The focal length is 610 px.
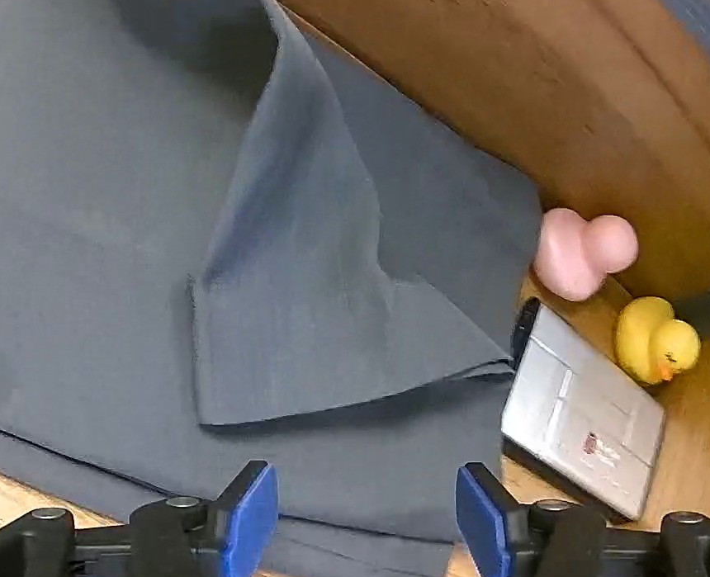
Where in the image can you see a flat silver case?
(585,418)

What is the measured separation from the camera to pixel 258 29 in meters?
0.216

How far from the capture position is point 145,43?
0.200 m

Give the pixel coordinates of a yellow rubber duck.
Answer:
(654, 342)

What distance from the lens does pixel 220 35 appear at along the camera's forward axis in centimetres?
21.1

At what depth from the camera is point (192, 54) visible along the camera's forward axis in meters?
0.206
